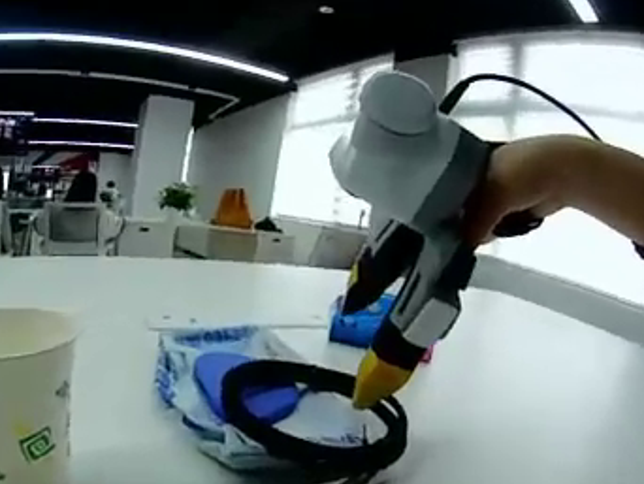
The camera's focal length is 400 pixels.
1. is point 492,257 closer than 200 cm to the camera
no
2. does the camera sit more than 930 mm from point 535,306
yes
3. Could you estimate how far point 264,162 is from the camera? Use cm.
526.4 cm
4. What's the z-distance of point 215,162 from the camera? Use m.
6.165 m
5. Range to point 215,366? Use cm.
30.6 cm
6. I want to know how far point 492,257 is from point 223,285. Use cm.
224.0 cm
